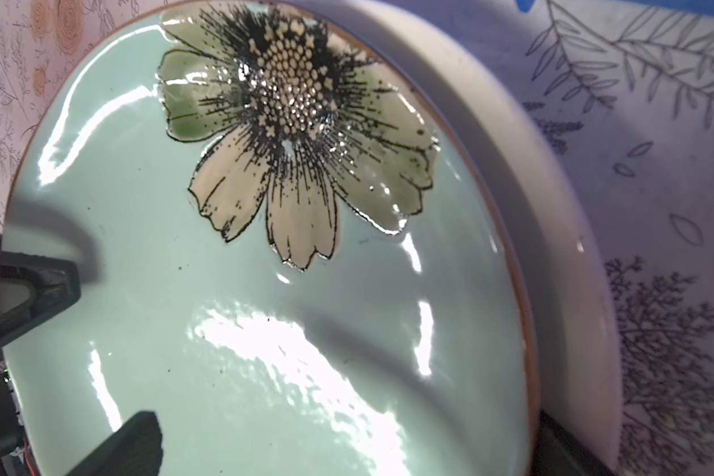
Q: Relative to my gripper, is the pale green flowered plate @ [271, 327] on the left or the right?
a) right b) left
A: b
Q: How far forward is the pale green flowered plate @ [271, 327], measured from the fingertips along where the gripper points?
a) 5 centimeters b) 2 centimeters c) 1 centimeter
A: a
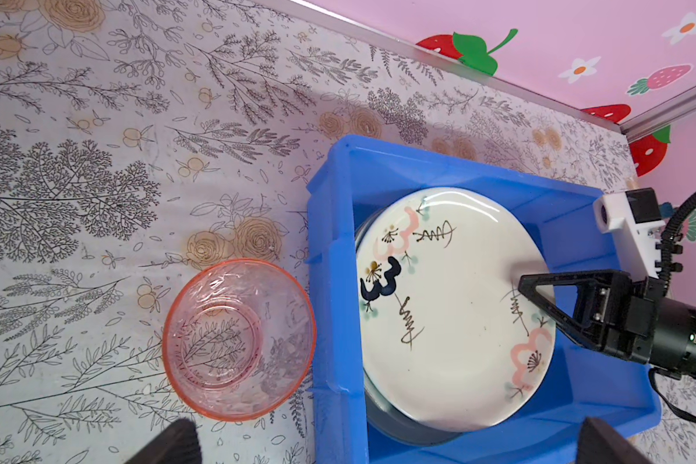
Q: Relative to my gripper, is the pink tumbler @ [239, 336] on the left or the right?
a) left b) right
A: a
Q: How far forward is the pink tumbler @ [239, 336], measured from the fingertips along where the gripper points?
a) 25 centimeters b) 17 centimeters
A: b
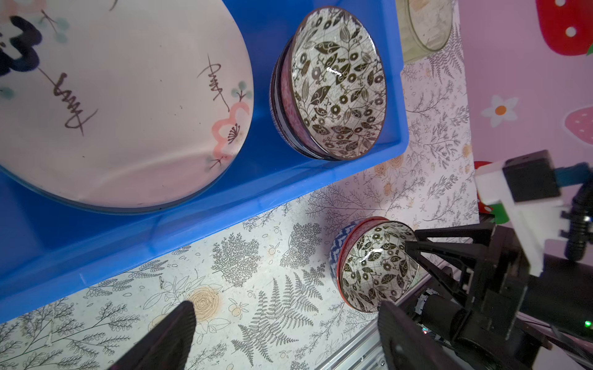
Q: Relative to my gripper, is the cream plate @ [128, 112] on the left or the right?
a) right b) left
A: b
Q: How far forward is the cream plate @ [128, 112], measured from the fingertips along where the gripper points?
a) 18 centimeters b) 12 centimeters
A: b
